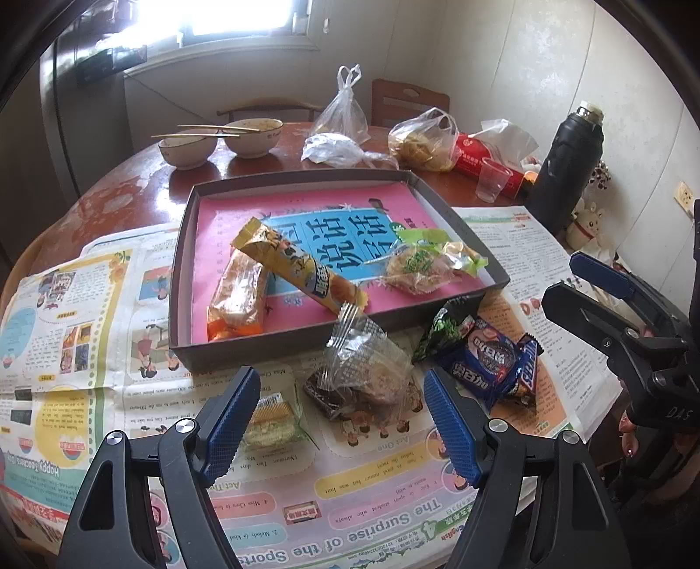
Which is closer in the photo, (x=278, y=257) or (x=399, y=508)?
(x=399, y=508)

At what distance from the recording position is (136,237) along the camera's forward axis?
25.8cm

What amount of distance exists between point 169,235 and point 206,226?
5.7cm

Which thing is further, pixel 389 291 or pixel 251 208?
pixel 251 208

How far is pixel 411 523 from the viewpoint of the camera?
128mm

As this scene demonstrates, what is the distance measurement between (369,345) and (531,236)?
400 mm

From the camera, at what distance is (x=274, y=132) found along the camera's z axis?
38.7 centimetres

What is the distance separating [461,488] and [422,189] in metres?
0.351

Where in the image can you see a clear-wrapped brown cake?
(362, 376)

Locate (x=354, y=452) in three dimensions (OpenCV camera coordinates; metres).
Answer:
(0.006, 0.102, 0.159)

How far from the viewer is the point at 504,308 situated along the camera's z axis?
0.870ft

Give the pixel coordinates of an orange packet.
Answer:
[238,298]

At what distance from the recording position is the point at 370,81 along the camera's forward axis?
102.8 cm

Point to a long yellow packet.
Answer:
(297, 267)

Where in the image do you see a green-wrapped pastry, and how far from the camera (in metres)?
[419, 262], 0.226 metres

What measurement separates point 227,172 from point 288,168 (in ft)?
0.343

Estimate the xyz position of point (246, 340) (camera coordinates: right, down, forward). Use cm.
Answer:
(-6.2, 2.5, 16.2)

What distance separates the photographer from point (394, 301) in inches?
9.22

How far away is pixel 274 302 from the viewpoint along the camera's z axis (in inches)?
8.54

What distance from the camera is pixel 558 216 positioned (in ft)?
1.270

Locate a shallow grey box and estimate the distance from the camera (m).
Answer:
[183,262], 0.207 m

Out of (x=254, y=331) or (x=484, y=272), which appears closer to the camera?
(x=254, y=331)

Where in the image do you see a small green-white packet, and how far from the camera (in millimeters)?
(269,422), 143 millimeters
